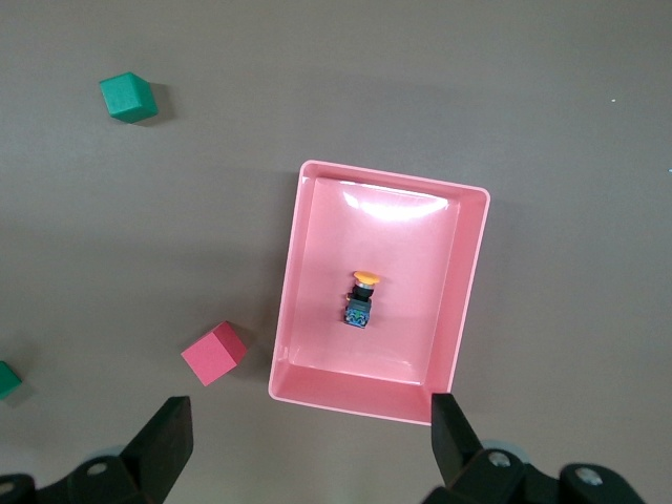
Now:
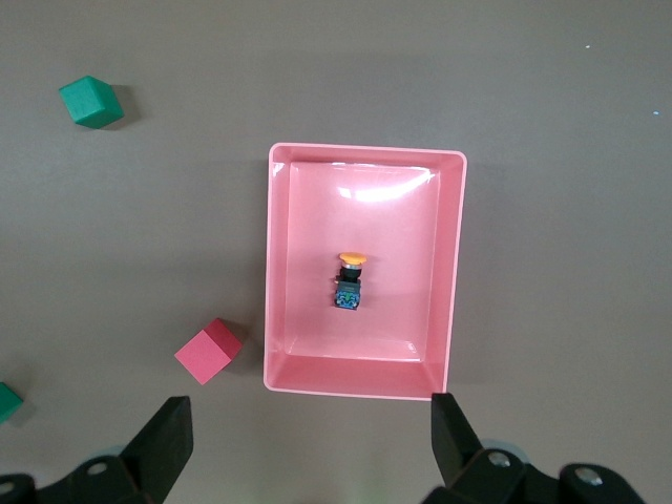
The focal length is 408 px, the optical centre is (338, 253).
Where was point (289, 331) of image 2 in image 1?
[295, 342]
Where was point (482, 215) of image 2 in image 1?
[496, 249]
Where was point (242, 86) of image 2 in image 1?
[277, 99]
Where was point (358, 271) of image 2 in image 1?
[370, 291]
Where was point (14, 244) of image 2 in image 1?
[33, 226]
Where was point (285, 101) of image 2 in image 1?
[317, 118]
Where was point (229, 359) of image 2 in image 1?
[234, 363]
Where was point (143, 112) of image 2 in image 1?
[177, 112]
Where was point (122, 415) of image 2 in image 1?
[119, 407]
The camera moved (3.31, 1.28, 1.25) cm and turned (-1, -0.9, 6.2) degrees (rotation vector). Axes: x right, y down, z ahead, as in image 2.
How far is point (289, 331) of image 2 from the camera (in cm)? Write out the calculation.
Match in image 1: (295, 342)
Lens distortion: small
Corrected for the turn = (295, 342) rotated by (1, 0.9, -6.2) degrees = (311, 338)
Shift in x = 311 - 289 = 22 px
Pixels from centre = 311 - 338 = -27 px
Depth = (focal length * move right - pixels from centre * move ahead) / shift = (408 * 3.31 - (-27) * 1.25) / 22 = (1350.48 - (-33.75)) / 22 = 1384.23 / 22 = 62.9 cm
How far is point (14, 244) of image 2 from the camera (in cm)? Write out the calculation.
Match in image 1: (33, 226)
Lens distortion: small
Corrected for the turn = (33, 226) rotated by (1, 0.9, -6.2) degrees = (41, 252)
Shift in x = 41 - 14 = 27 px
Pixels from centre = 41 - 338 = -297 px
Depth = (focal length * move right - pixels from centre * move ahead) / shift = (408 * 3.31 - (-297) * 1.25) / 27 = (1350.48 - (-371.25)) / 27 = 1721.73 / 27 = 63.8 cm
